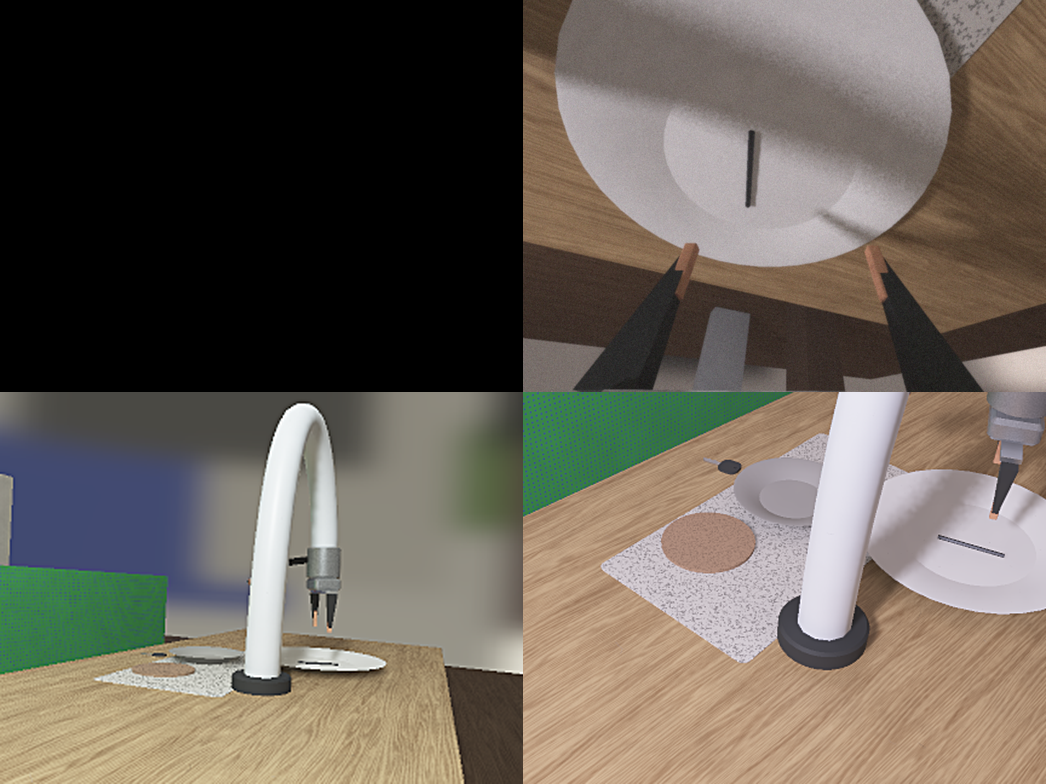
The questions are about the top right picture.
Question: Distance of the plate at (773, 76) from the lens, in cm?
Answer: 13.6

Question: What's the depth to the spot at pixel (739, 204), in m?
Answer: 0.212

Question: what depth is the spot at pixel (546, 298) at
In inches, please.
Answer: 76.3

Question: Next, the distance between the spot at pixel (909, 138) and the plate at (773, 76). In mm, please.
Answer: 100

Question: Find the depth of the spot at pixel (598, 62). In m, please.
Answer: 0.123

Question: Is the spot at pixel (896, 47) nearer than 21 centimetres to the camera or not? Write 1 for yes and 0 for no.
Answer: 1

